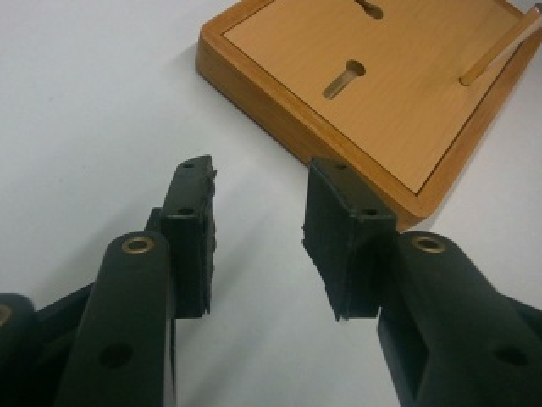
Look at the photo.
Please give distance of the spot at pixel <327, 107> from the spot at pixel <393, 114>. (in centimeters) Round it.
3 cm
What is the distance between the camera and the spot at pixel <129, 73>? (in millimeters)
159 mm
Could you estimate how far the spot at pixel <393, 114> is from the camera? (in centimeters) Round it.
17 cm
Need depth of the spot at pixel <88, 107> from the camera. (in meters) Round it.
0.15 m
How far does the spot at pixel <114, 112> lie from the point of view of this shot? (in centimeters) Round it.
15 cm
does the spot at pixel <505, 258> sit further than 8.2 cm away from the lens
yes
